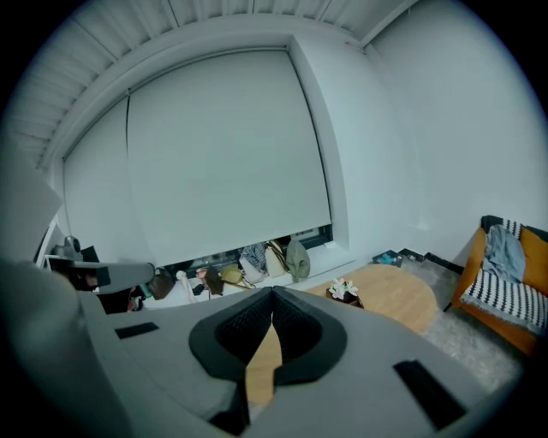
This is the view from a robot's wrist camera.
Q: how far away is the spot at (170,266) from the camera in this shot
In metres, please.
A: The spot at (170,266) sits about 1.084 m away.
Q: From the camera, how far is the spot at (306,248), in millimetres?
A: I'd estimate 1272 mm.
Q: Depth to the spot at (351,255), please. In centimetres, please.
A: 100.5 cm.
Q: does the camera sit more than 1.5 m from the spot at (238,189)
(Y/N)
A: N.
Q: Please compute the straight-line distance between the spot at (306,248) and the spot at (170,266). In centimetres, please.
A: Somewhere around 142.4 cm.
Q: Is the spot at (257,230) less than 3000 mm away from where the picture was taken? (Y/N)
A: Y.
